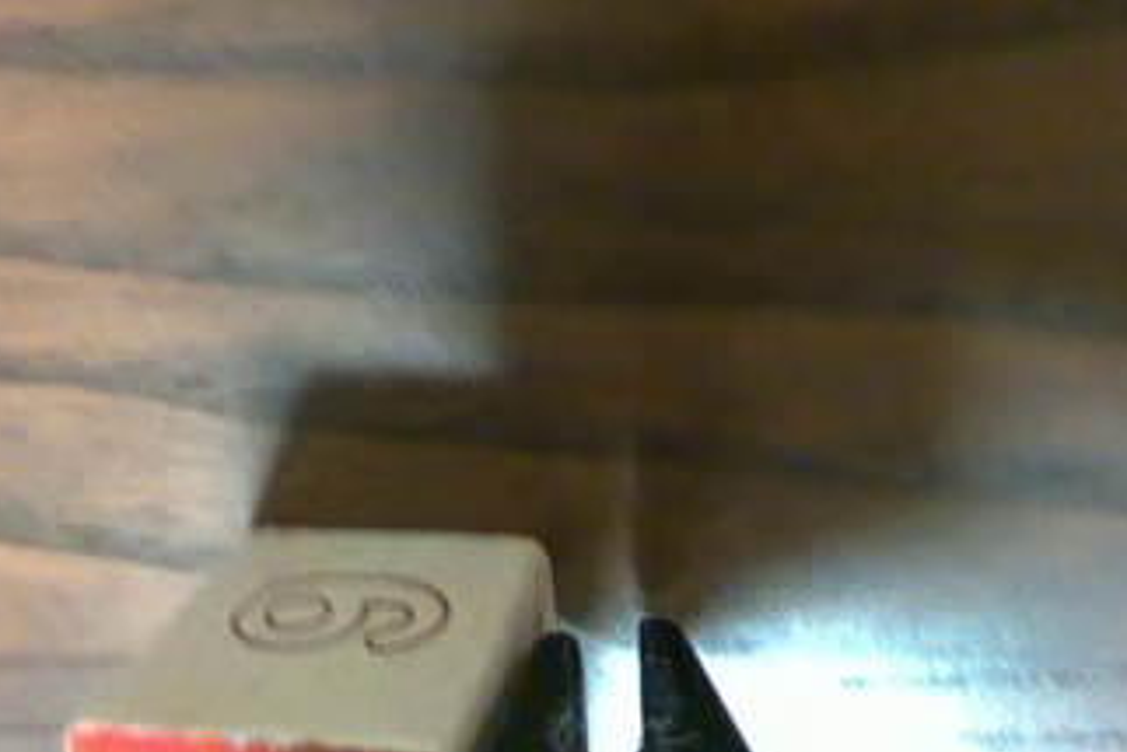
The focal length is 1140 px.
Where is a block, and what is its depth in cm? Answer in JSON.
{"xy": [274, 750], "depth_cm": 7.9}
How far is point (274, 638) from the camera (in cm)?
9.0
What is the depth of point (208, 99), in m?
0.097
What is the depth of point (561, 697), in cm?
8.1
